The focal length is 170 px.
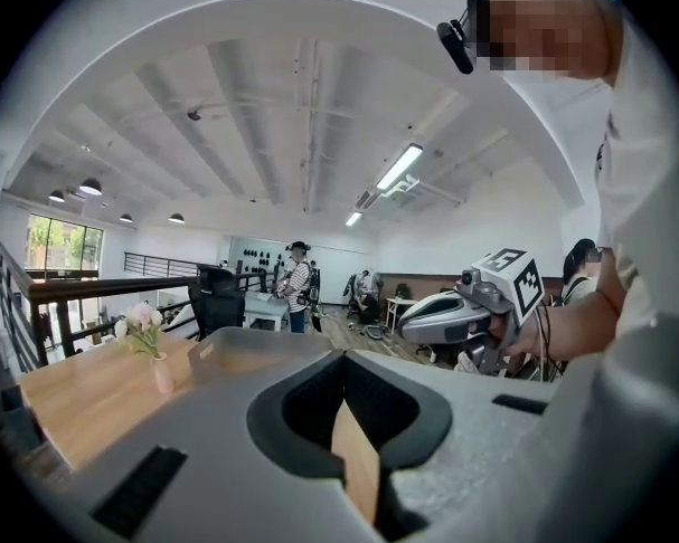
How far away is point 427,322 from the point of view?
17.6 cm

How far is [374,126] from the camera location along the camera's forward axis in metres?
2.091

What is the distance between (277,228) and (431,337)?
20.188ft

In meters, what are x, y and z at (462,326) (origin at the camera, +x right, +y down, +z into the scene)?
(0.135, 0.061, 0.157)

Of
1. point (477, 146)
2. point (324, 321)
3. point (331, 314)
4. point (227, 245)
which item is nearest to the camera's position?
point (477, 146)

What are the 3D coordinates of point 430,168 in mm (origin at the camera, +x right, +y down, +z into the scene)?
(1598, -1822, 2492)

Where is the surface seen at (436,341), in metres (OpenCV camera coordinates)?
(0.111, 0.080, 0.170)

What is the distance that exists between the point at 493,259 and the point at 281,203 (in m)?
6.342

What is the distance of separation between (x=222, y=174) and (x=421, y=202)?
17.876 feet

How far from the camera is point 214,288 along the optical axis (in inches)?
38.86

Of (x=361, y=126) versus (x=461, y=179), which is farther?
(x=461, y=179)

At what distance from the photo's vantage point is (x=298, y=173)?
153.13 inches

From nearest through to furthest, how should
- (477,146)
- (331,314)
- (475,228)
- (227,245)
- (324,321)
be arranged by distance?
(477,146)
(475,228)
(324,321)
(331,314)
(227,245)

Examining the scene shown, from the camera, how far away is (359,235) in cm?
576.0

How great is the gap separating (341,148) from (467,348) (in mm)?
3473

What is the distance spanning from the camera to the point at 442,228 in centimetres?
322.7

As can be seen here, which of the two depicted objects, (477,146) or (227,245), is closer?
(477,146)

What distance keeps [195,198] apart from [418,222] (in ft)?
24.300

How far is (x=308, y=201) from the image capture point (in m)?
4.778

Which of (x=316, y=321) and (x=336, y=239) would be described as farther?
(x=336, y=239)

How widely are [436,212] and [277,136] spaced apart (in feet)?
12.050

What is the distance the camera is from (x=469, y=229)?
2.585 m

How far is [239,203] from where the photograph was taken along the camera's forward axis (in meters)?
5.342
